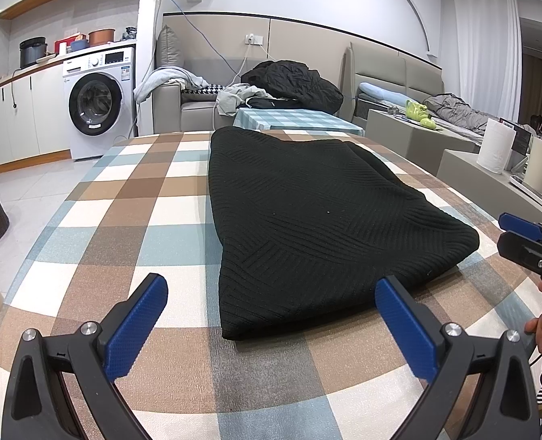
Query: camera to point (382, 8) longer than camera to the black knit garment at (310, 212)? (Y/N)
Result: Y
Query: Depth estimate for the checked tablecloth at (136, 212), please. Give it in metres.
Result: Looks like 0.283 m.
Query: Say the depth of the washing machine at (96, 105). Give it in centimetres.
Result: It's about 167.4 cm away.
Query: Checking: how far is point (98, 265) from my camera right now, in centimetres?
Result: Its depth is about 20.0 cm.
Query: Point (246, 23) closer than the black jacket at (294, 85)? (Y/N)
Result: N
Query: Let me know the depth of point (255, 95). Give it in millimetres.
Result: About 1644 mm.
